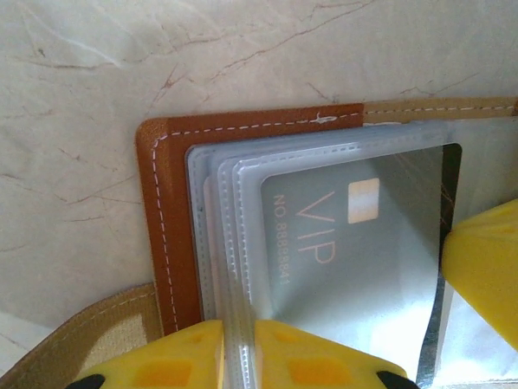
Needed: the hand-frame displacement taking the fingertips to the dark card marked VIP at (x=345, y=235). Roughly is fine.
right 3 centimetres, up 3 centimetres, forward 1 centimetre
